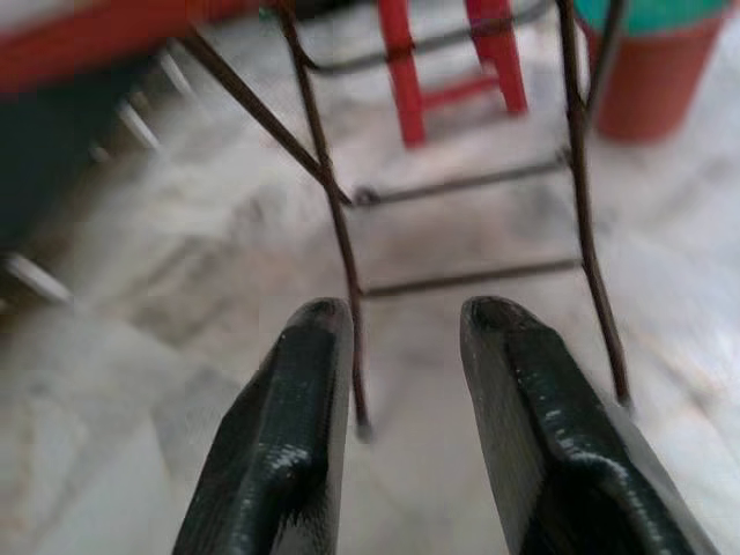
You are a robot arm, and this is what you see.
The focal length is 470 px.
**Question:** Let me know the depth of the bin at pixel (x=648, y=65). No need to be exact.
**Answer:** 35 inches

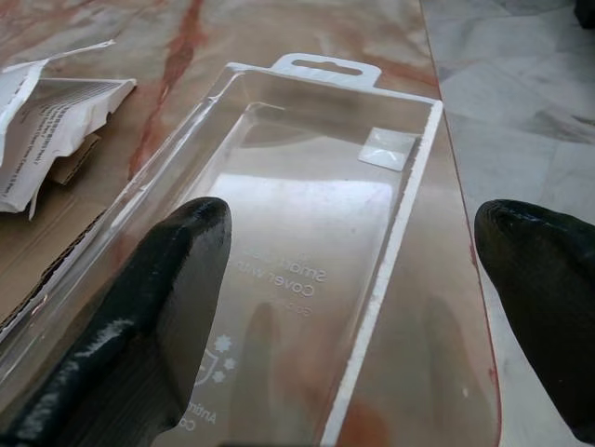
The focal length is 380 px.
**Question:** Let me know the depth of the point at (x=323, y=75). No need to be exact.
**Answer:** 8 inches

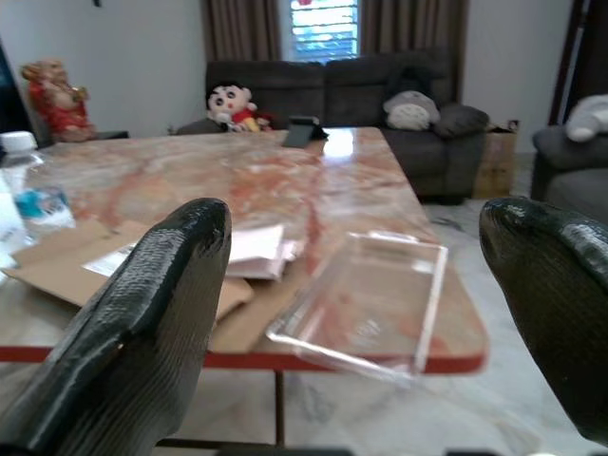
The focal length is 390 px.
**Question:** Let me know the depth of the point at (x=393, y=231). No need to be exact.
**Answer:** 18 inches

